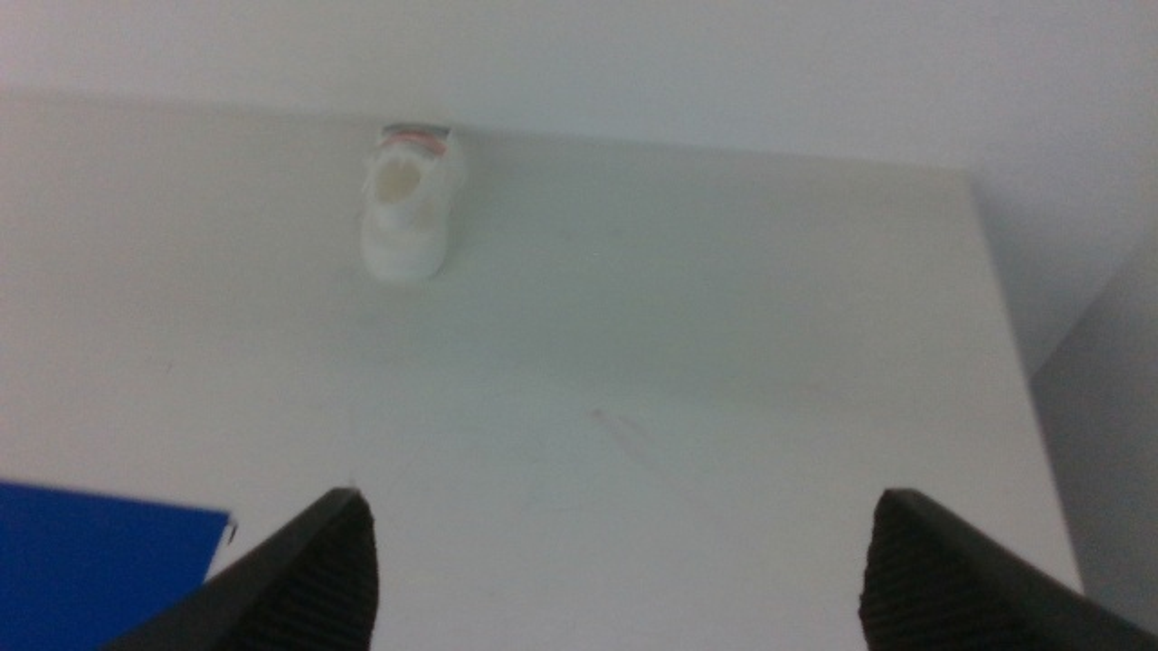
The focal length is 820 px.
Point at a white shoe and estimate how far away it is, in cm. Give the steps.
Pixel: (417, 178)
Opposite edges: (364, 201), (450, 205)
Span in the image = sqrt((450 - 364)^2 + (205 - 201)^2) = 86 px
Real span: about 5.0 cm
Depth = focal length * real span / span in the image = 820 * 5.0 / 86 = 47.7 cm
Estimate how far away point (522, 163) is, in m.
0.550
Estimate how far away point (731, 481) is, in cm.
41.5
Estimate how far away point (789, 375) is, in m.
0.455
